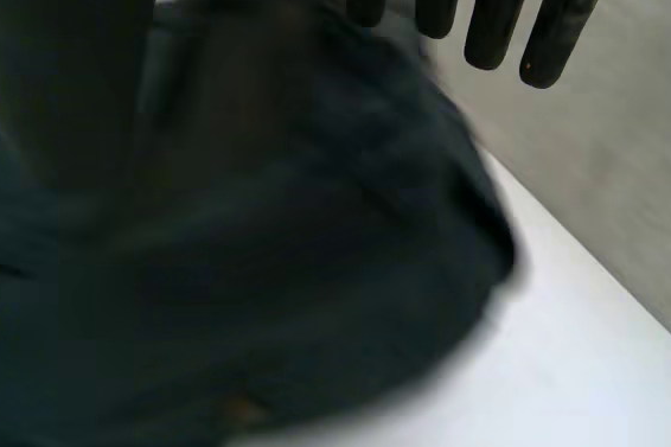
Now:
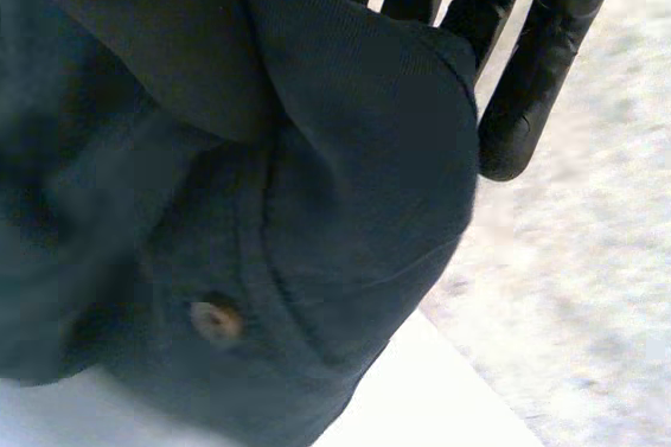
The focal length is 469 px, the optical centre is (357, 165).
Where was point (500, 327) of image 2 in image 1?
out of view
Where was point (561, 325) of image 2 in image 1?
out of view
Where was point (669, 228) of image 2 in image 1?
out of view
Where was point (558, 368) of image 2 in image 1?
out of view
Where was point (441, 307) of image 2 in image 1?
out of view
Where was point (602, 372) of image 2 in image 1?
out of view
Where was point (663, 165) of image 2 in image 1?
out of view
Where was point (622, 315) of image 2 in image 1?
out of view
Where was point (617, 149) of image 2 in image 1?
out of view
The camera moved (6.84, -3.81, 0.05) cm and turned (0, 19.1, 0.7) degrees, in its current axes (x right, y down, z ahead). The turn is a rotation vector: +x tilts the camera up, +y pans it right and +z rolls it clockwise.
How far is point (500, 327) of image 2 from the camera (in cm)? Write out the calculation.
Match in image 1: out of view, so can't triangulate
Estimated depth ≈ 64.7 cm
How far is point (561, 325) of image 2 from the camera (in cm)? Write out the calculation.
Match in image 1: out of view, so can't triangulate
Estimated depth ≈ 61.5 cm
